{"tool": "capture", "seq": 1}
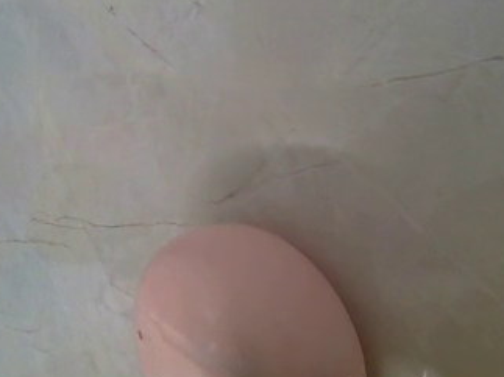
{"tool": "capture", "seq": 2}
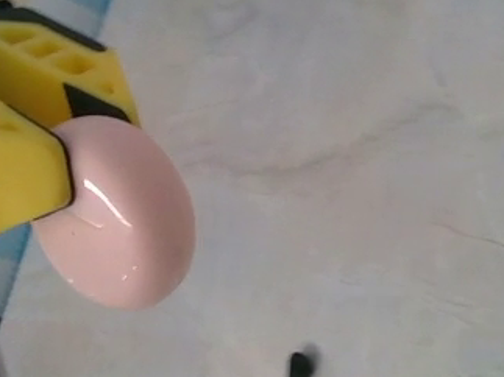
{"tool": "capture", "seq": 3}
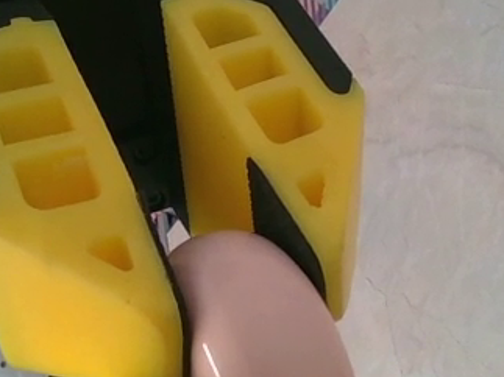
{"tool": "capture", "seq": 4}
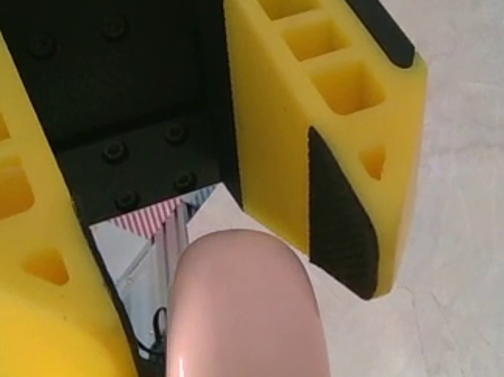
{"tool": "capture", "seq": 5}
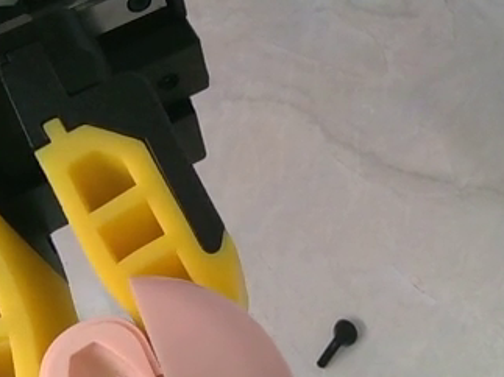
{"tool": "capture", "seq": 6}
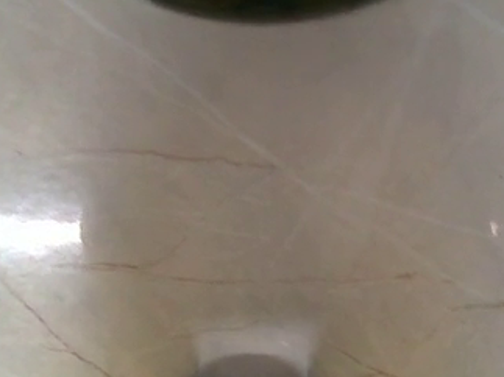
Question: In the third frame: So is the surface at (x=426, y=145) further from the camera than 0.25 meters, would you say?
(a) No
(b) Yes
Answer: b

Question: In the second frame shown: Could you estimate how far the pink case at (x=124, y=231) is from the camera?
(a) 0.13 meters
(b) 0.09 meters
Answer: a

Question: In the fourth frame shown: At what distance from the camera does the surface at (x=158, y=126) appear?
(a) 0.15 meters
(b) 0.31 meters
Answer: a

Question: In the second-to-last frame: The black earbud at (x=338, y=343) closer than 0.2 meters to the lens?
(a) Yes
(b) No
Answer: b

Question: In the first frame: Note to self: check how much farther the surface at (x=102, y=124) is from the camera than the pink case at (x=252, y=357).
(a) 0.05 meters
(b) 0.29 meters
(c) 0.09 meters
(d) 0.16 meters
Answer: a

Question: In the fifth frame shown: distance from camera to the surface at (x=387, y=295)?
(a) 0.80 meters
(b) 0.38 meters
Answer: b

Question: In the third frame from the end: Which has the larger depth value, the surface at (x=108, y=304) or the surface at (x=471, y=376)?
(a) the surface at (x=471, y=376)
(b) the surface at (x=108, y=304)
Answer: a

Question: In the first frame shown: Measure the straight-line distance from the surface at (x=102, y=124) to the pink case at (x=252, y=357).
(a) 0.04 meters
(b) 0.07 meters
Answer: b

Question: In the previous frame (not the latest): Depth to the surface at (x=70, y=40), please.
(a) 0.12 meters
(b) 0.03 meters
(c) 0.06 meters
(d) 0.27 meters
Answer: a

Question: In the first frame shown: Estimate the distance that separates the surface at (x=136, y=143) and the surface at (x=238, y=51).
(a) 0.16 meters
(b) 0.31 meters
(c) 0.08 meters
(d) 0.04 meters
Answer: d

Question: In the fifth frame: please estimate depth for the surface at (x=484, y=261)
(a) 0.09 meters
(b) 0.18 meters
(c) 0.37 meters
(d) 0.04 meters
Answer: c

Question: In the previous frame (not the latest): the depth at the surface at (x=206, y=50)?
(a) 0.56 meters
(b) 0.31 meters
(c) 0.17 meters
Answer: a

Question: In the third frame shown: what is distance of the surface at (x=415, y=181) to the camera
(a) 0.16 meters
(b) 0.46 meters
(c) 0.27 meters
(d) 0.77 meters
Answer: b

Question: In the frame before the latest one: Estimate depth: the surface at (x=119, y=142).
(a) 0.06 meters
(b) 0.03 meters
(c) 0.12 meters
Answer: c

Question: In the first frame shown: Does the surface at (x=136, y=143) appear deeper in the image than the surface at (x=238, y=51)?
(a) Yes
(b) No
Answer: a

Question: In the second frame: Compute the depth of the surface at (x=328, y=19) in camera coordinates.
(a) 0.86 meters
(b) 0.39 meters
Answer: b

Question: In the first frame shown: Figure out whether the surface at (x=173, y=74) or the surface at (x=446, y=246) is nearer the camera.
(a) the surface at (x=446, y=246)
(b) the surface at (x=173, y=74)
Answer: a

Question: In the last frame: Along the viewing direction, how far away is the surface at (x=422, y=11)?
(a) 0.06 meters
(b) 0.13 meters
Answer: a

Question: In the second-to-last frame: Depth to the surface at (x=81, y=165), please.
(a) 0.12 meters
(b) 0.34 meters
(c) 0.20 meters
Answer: a

